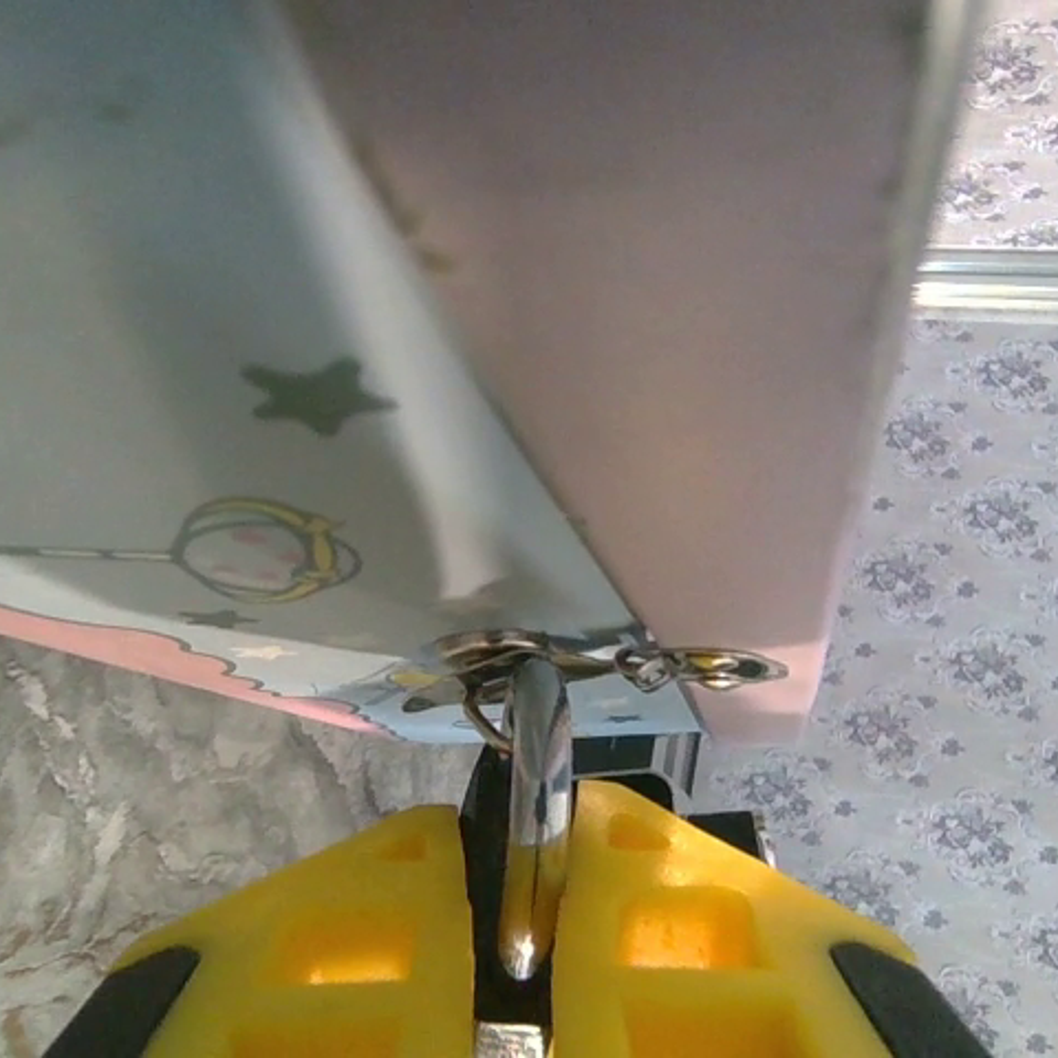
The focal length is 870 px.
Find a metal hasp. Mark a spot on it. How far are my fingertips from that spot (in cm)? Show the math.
Where the fingertips would meet: at (505, 855), depth ≈ 9.3 cm
Metal hasp: at (538, 710), depth ≈ 7.7 cm
Forward = object depth - fingertip depth = 7.7 - 9.3 = -1.6 cm
Right of the fingertips ≈ 0.3 cm
Down from the fingertips ≈ -1.9 cm
Straight-line distance = sqrt(forward^2 + right^2 + down^2) = sqrt((-1.6)^2 + 0.3^2 + (-1.9)^2) = 2.5 cm
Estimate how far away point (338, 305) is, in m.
0.044
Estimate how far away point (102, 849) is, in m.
0.140
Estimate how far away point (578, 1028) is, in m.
0.060
